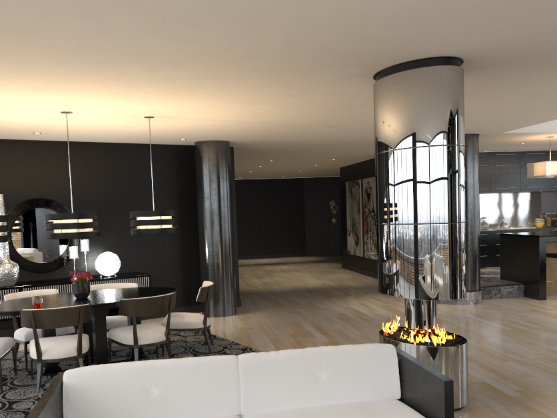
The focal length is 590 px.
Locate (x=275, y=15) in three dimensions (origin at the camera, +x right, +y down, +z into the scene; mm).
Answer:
(-17, -1097, 3444)

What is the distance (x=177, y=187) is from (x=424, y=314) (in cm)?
562

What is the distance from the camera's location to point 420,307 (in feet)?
15.7

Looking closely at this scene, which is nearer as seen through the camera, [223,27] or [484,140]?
[223,27]

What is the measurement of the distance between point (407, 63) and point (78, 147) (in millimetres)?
5629

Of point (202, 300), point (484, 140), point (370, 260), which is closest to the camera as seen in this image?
point (202, 300)

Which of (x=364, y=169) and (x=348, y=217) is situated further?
(x=348, y=217)

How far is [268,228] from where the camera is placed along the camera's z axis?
799 inches

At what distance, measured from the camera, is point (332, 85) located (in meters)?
5.41

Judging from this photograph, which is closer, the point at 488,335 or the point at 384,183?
the point at 384,183

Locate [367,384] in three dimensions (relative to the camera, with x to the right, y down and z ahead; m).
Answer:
(0.53, 1.03, 3.40)

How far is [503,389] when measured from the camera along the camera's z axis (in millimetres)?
5041

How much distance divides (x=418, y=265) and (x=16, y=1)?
320 centimetres

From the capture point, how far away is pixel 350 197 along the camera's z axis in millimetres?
15056

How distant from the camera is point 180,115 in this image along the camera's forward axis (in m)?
6.74

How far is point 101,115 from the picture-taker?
652 centimetres

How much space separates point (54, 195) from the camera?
8.48 metres

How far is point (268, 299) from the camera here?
10.7 meters

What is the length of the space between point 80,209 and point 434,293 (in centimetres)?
587

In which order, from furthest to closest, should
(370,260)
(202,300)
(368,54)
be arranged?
(370,260) > (202,300) > (368,54)

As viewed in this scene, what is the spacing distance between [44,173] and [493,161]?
9117 mm

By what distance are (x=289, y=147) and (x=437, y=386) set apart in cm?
787

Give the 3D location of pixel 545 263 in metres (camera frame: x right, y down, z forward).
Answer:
(4.39, 0.89, 9.60)
